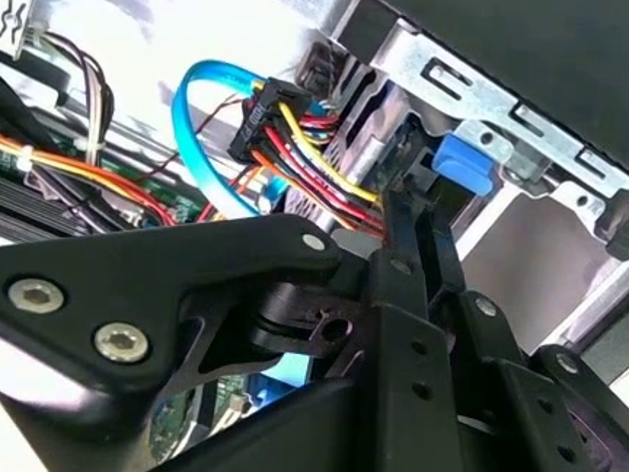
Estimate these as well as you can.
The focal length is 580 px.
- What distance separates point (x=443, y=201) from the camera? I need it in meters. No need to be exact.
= 0.16
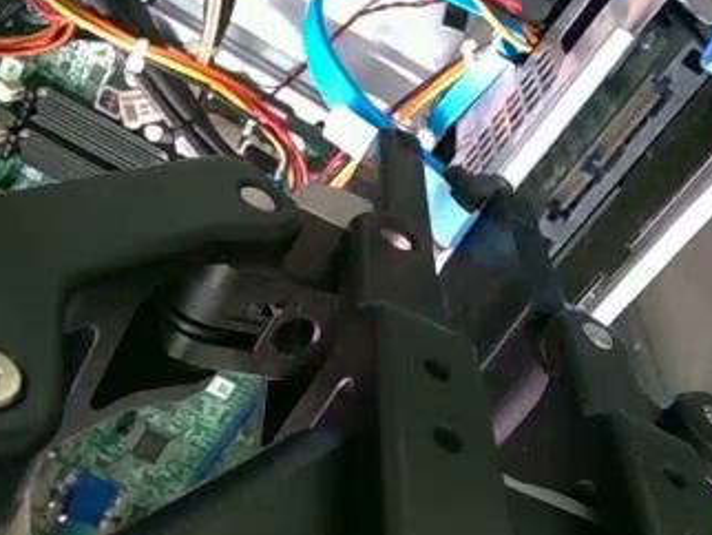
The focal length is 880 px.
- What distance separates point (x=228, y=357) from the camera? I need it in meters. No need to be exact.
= 0.11
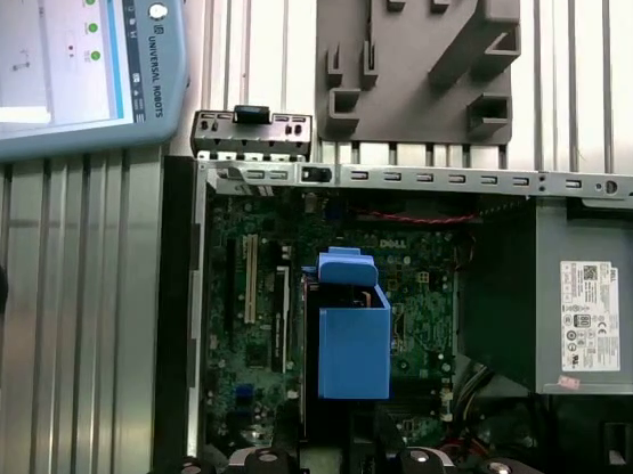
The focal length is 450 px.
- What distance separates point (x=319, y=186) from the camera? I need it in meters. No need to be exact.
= 0.30
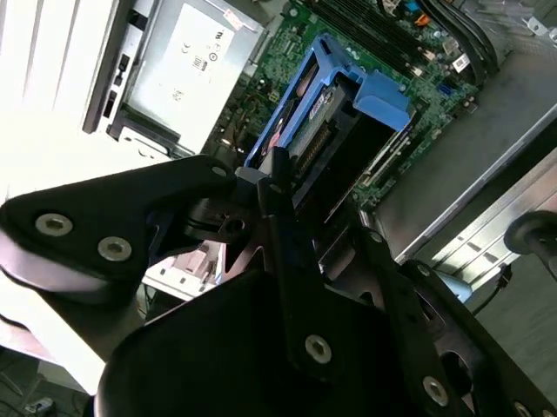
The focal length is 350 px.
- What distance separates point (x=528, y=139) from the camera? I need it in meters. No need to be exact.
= 0.29
